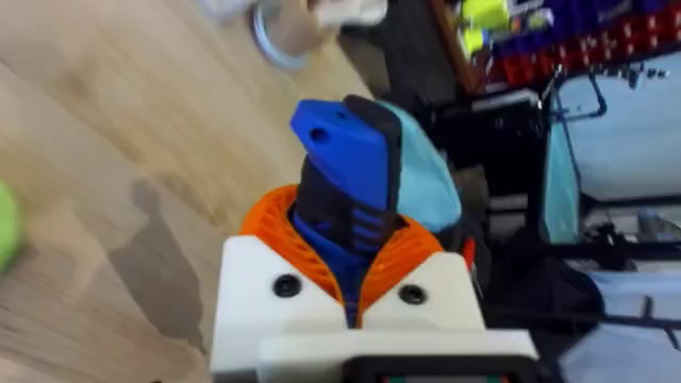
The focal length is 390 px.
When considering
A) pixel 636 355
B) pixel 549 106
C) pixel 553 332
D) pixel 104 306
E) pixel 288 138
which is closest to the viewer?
pixel 104 306

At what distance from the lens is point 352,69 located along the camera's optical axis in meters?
0.547

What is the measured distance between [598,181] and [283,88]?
3338 mm

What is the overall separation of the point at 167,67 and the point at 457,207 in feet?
1.294

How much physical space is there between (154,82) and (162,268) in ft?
0.481

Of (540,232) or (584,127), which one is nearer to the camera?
(540,232)

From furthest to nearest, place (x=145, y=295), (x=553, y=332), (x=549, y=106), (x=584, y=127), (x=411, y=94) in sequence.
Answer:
(x=584, y=127)
(x=411, y=94)
(x=549, y=106)
(x=553, y=332)
(x=145, y=295)

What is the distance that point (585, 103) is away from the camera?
2.520 meters

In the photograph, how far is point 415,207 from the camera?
537mm

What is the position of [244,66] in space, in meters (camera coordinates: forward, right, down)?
(0.388, -0.100, -0.119)

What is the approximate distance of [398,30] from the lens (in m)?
2.417

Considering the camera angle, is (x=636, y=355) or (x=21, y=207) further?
(x=636, y=355)

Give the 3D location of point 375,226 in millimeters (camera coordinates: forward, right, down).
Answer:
(159, 12, 16)

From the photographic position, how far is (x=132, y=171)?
0.935ft

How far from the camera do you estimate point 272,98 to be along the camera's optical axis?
413 mm

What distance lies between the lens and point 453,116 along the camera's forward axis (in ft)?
8.600

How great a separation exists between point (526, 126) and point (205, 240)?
203.3 cm

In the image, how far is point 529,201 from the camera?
166.1 cm

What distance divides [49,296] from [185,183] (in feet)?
0.388

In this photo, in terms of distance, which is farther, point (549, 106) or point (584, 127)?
point (584, 127)

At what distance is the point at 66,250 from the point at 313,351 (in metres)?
0.216

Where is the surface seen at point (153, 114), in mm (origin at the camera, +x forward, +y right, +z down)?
(304, -150, -56)

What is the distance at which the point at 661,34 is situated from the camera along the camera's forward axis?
1889 mm
